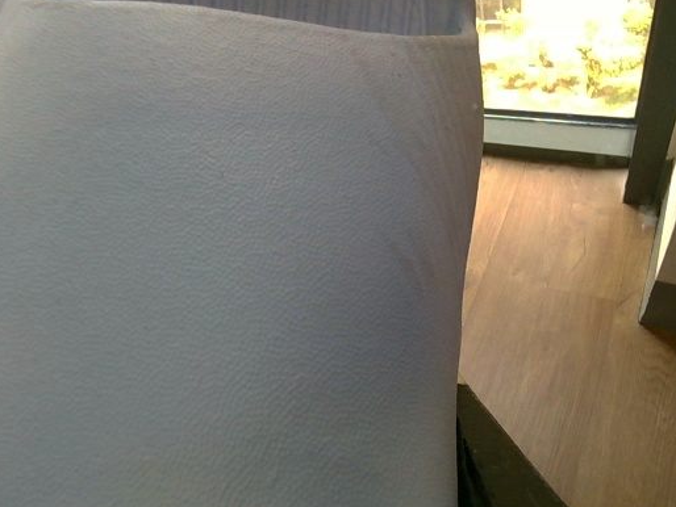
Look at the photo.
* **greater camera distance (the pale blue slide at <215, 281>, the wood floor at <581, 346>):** the wood floor
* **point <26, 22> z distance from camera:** 7 cm
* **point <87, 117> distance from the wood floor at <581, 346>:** 71 cm
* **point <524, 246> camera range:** 80 cm
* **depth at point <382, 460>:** 6 cm
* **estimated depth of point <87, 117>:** 7 cm
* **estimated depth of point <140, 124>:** 7 cm
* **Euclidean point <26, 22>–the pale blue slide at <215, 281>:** 5 cm
